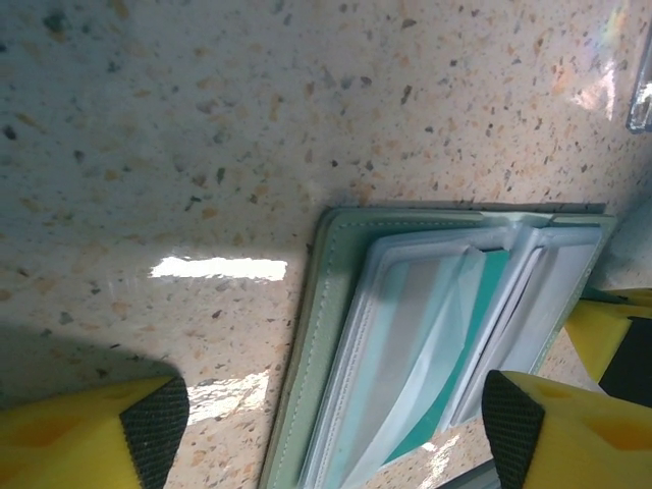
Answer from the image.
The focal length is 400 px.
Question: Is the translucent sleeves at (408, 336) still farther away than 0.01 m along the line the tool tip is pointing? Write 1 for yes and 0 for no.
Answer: 1

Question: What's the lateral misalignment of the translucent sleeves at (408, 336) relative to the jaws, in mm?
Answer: 23 mm to the right

